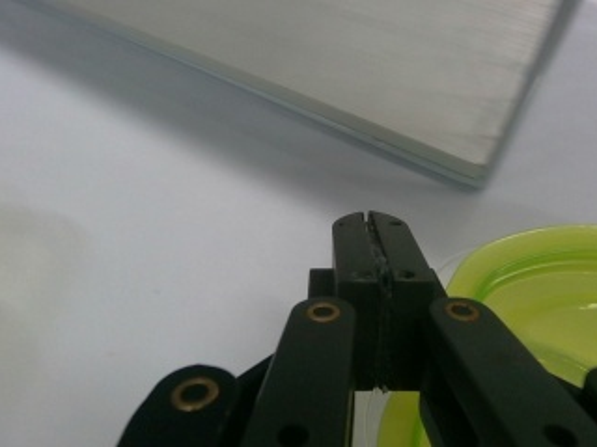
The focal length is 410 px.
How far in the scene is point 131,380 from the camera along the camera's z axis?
160 millimetres

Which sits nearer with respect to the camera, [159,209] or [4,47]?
[159,209]

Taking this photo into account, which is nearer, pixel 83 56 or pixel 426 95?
pixel 426 95

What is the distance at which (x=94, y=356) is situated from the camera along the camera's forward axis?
0.548 ft

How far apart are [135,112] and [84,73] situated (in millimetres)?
52

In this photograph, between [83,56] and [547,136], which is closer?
[547,136]

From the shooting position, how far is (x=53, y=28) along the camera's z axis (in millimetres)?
278

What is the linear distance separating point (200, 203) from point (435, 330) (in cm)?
14.7

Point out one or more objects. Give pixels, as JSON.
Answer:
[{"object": "white wire basket", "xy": [357, 64]}]

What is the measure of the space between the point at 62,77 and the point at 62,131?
1.75 inches

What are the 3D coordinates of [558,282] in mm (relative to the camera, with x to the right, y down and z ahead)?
(91, 21, 134)

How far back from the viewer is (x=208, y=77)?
0.771 ft

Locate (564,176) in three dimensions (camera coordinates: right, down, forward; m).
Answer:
(0.120, -0.021, 0.173)

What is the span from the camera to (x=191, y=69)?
9.45 inches

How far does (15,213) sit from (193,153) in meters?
0.090

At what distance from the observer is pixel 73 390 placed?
16.2 centimetres

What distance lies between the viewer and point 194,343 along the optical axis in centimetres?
16.3

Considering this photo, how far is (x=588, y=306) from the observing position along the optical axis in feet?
0.434
